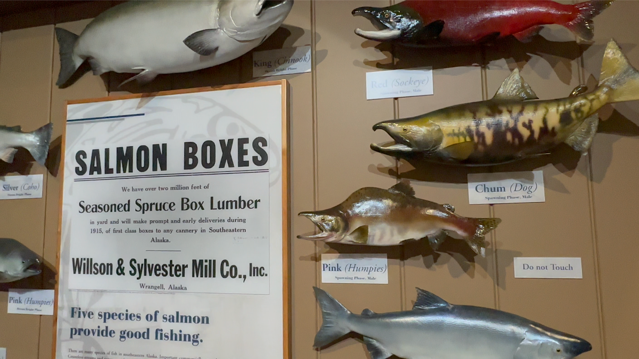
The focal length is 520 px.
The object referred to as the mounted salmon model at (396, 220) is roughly 1.7 ft long.
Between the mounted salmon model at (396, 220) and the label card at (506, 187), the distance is 1.1 ft.
